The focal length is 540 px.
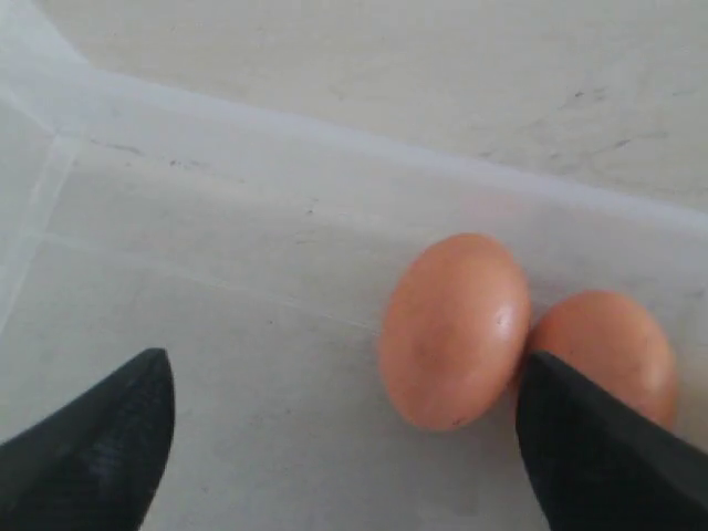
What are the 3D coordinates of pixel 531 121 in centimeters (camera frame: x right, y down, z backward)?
(7.0, -4.8, -21.3)

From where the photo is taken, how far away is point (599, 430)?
0.087 metres

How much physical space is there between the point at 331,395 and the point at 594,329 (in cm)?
9.2

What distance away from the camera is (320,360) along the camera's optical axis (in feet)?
0.654

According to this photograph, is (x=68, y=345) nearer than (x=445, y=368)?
No

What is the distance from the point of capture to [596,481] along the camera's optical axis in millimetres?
88

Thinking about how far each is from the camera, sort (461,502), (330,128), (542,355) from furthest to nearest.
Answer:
(330,128) > (461,502) > (542,355)

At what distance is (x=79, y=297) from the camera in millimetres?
213

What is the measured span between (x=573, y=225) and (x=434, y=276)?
0.244 ft

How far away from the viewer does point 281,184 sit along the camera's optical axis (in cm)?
21.6

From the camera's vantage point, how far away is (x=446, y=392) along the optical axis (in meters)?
0.155

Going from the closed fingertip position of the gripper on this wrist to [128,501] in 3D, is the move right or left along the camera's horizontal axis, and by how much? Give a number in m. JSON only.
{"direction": "left", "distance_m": 0.039}

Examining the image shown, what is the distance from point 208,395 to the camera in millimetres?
200

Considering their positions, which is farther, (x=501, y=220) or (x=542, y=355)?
(x=501, y=220)

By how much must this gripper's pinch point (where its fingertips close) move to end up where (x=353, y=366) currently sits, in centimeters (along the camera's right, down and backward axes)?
(0.1, 1.3, -7.7)

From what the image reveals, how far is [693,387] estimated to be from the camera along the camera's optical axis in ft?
0.611

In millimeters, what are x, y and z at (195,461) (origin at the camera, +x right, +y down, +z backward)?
(-56, 77, -195)

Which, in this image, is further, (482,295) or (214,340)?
(214,340)

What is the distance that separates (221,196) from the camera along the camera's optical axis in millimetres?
217

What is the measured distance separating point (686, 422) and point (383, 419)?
0.101 meters

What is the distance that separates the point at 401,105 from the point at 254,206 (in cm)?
7.1

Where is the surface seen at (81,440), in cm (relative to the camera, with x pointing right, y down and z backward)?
(-4.0, 2.9, -8.1)

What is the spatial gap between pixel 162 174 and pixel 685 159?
0.201 meters

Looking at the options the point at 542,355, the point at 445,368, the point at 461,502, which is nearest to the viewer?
the point at 542,355

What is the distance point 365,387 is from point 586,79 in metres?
0.146

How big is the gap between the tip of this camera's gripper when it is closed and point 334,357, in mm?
80

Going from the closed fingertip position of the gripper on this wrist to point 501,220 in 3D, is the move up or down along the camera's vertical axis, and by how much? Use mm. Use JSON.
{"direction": "up", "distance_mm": 41}
